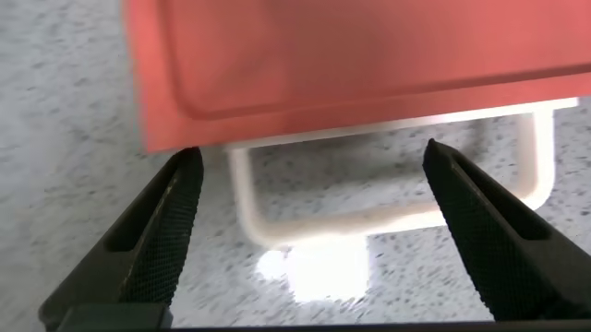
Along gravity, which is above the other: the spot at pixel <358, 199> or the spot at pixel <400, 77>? spot at pixel <400, 77>
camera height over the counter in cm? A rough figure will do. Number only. 18
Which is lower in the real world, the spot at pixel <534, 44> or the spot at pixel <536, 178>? spot at pixel <536, 178>
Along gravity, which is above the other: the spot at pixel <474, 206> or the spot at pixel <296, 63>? spot at pixel <474, 206>
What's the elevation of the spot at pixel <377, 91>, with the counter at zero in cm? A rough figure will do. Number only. 7
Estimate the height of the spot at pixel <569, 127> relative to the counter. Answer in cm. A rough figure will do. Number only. 0
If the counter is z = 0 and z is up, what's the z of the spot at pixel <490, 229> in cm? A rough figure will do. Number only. 11
